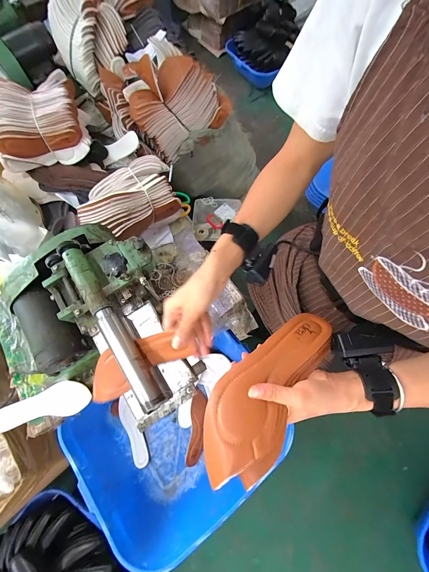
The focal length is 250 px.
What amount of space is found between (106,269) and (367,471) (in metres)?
1.450

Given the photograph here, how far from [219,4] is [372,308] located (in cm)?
239.6

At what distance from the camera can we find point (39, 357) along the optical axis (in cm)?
46.4

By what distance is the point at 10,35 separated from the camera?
76.3 centimetres

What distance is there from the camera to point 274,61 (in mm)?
1642

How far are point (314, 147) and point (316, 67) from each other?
0.310 ft

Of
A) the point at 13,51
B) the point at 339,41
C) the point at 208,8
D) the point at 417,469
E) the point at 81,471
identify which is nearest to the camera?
the point at 339,41

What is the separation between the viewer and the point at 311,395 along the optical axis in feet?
0.919

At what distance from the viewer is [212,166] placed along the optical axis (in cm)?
111.6

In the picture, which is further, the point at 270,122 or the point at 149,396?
the point at 270,122

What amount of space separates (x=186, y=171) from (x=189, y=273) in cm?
60.8

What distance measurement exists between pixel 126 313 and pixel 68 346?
0.137 meters

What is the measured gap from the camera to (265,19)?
155.7cm

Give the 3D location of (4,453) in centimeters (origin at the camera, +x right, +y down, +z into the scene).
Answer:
(-71.9, 57.3, 85.5)

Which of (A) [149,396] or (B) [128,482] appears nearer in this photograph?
(A) [149,396]

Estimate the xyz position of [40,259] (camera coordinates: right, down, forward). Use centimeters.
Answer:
(-34.1, -5.2, 48.9)

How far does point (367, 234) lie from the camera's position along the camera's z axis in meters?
0.249

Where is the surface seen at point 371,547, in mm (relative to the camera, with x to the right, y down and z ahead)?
(727, 1214, 1156)

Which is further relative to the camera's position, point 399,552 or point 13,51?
point 399,552

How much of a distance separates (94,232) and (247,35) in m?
1.921

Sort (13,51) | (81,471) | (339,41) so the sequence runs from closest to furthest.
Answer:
(339,41)
(81,471)
(13,51)

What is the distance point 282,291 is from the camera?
18.84 inches

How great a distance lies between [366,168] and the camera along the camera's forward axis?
21.6 cm
